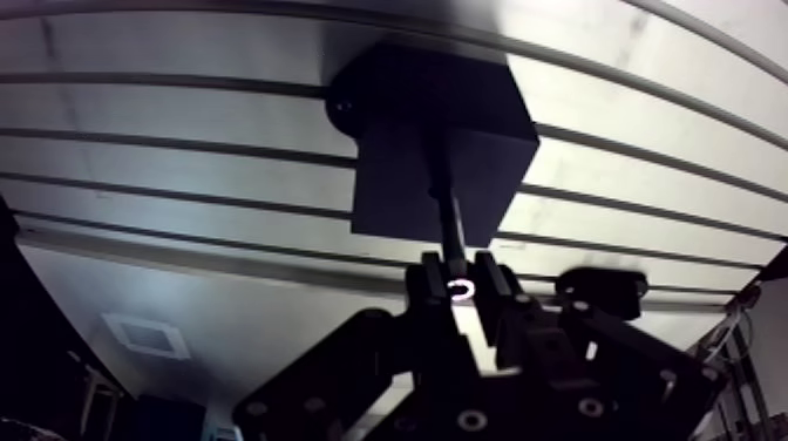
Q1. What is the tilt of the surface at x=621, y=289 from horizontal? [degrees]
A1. 60°

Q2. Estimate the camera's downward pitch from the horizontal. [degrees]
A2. 44°

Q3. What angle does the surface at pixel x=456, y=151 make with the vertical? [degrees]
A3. 88°

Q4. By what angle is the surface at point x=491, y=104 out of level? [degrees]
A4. 88°

